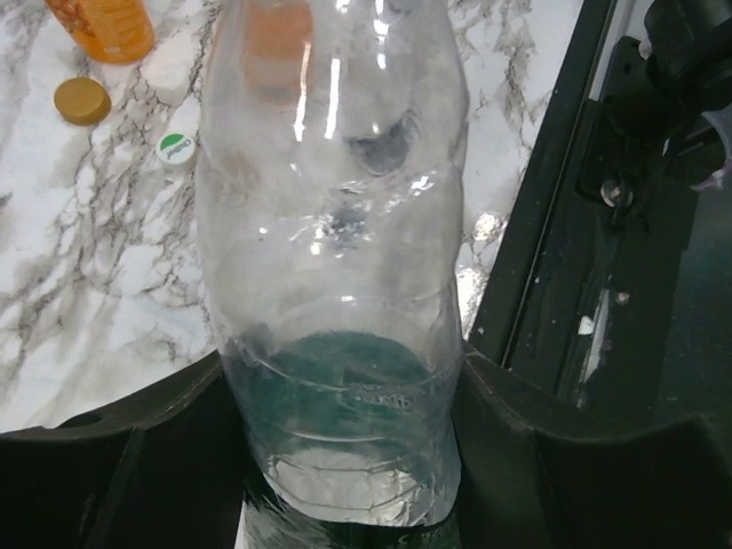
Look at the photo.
1. Which way, and how far, should the hand shift sideways to be centered on the bottle @ column 112, row 29? Round it.
20 cm to the left
2. Moving forward 10 cm along where it's aimed, does the hand stay short of the bottle @ column 112, row 29?
yes
